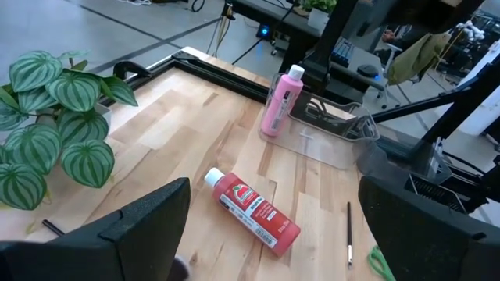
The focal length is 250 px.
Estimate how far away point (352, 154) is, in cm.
61.9
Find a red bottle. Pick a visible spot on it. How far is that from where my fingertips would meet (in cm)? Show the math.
Where the fingertips would meet: pixel (275, 187), depth ≈ 11.0 cm
Red bottle: pixel (254, 211), depth ≈ 35.4 cm
Forward = object depth − fingertip depth = 35.4 − 11.0 = 24.4 cm
Right of the fingertips ≈ -0.7 cm
Down from the fingertips ≈ 7.6 cm
Straight-line distance = √(forward² + right² + down²) = √(24.4² + (-0.7)² + 7.6²) = 25.6 cm
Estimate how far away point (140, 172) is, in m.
0.39
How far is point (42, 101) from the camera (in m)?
0.30
